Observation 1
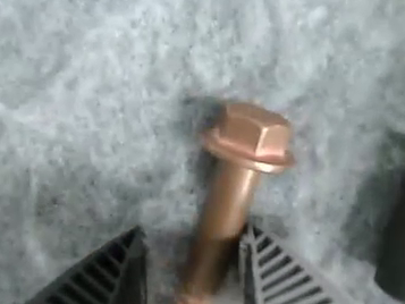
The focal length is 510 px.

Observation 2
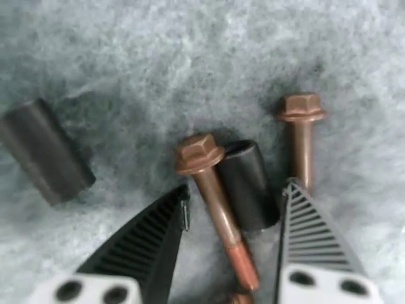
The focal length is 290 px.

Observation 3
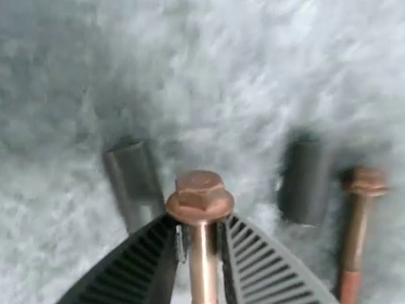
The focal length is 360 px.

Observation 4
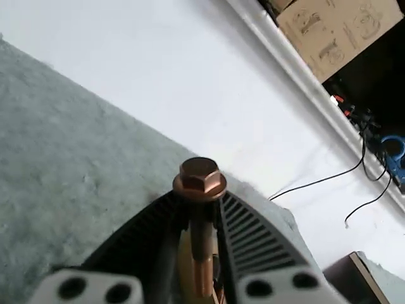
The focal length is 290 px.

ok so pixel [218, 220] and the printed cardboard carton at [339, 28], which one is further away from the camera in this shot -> That's the printed cardboard carton at [339, 28].
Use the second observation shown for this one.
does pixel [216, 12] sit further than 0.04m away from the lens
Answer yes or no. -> Yes.
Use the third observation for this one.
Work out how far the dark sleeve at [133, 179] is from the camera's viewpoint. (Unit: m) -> Roughly 0.134m.
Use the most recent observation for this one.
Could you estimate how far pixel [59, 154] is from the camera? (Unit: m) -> It's about 0.303m away.
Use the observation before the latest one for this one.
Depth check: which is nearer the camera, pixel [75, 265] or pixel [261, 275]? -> I'd say pixel [261, 275].
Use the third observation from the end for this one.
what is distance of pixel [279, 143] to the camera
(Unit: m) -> 0.122m from the camera.
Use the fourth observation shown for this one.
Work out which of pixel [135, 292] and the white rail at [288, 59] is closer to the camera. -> Pixel [135, 292] is nearer.
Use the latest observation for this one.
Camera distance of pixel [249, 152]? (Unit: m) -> It's 0.621m away.
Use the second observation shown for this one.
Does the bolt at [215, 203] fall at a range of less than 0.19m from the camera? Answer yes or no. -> Yes.
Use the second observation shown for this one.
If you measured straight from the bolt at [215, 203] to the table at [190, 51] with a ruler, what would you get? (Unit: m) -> 0.061m
